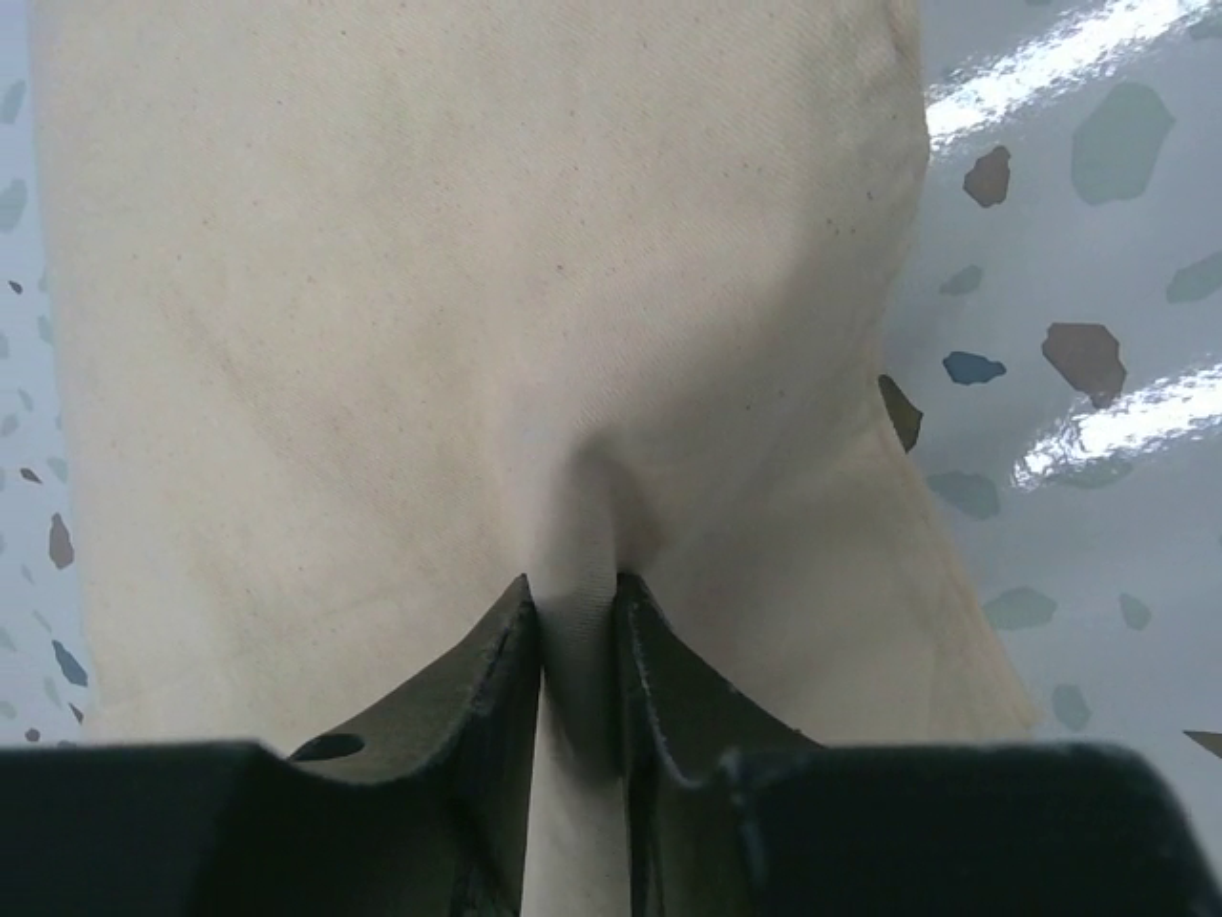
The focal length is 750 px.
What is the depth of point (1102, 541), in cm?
15.5
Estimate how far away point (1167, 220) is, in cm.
13.9
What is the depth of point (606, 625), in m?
0.12
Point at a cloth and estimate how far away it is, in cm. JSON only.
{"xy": [447, 297], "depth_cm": 13.6}
